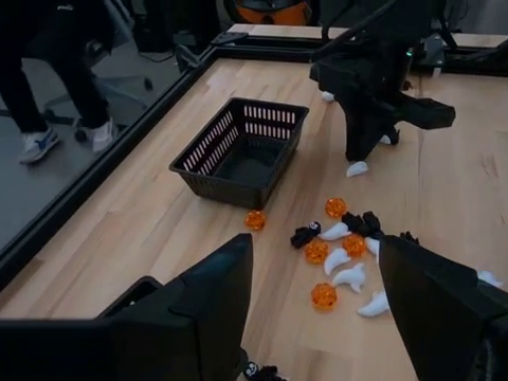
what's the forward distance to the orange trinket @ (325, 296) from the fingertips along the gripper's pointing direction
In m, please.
Roughly 0.161 meters
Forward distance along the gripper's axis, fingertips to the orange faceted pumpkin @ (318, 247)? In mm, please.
Roughly 208 millimeters
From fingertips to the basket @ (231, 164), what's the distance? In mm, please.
Roughly 357 millimeters
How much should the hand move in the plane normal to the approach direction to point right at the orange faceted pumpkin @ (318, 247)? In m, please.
Right by 0.013 meters and down by 0.112 meters
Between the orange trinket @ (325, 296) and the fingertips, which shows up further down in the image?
The orange trinket @ (325, 296)
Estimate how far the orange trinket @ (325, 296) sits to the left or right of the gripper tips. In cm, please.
Right by 1.8 centimeters
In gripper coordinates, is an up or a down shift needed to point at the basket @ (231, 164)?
Down
